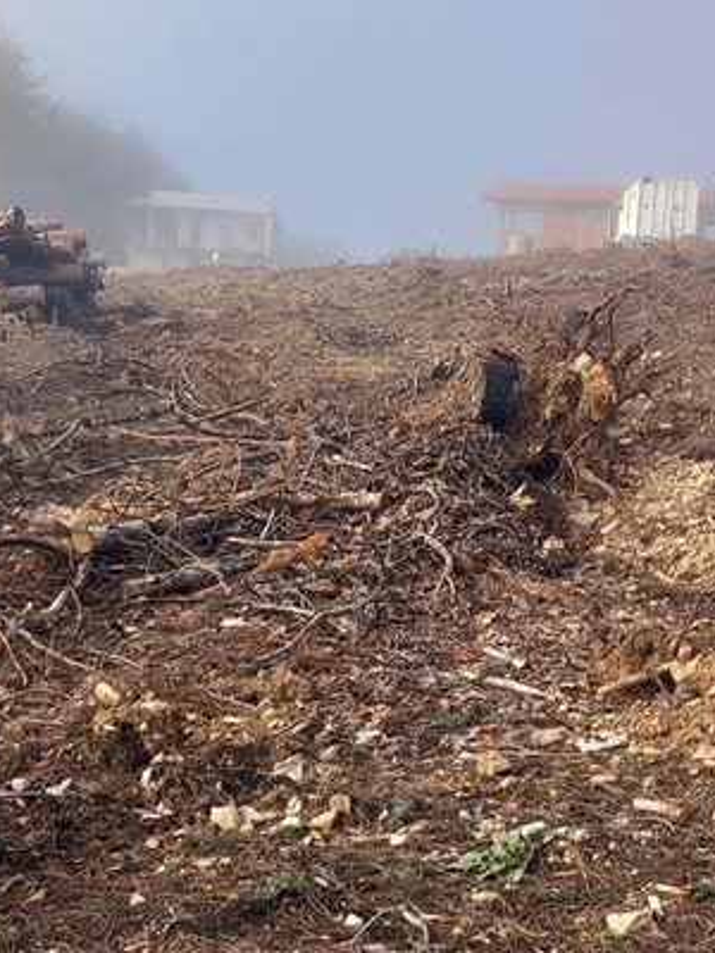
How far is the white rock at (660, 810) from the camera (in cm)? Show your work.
Opposite edges: (631, 801), (682, 815)
Real size ≈ 14.3 cm
Size in the image = √((682 − 631)² + (815 − 801)²) = 53 px
Focal length ≈ 1260 px
Depth = focal length × real size ÷ size in the image = 1260 × 14.3 ÷ 53 = 340.0 cm
